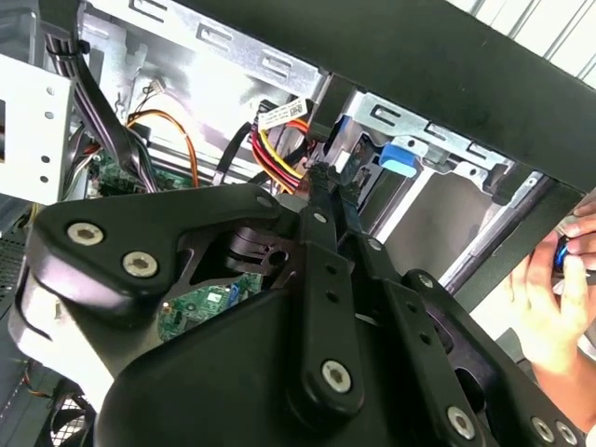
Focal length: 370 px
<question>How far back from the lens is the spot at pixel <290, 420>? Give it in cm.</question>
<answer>Maybe 6.1 cm.</answer>
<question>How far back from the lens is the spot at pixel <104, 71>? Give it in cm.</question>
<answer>Maybe 22.8 cm.</answer>
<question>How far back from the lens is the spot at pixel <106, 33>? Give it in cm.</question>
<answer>Maybe 21.5 cm.</answer>
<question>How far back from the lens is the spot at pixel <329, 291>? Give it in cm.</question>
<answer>Maybe 8.5 cm.</answer>
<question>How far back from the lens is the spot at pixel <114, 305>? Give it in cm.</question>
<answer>Maybe 6.6 cm.</answer>
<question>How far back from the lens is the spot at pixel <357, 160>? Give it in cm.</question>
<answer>Maybe 17.9 cm.</answer>
